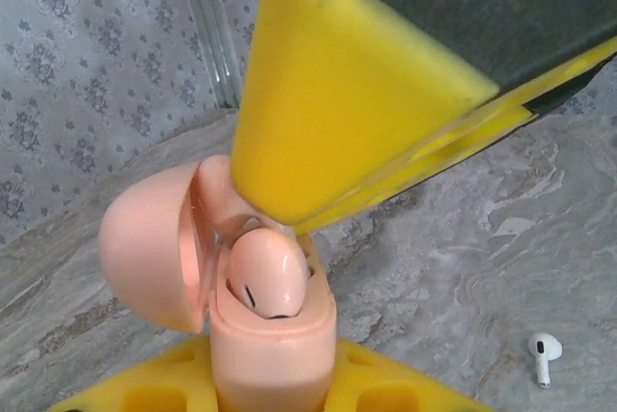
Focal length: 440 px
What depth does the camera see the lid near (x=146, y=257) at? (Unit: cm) About 6.6 centimeters from the camera.
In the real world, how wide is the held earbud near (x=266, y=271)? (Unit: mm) I'd estimate 13 millimeters.
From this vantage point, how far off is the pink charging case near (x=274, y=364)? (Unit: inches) The depth is 2.4 inches.
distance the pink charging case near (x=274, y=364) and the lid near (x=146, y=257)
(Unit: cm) Just about 2.4 centimeters.
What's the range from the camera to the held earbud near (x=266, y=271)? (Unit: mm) I'd say 66 millimeters.
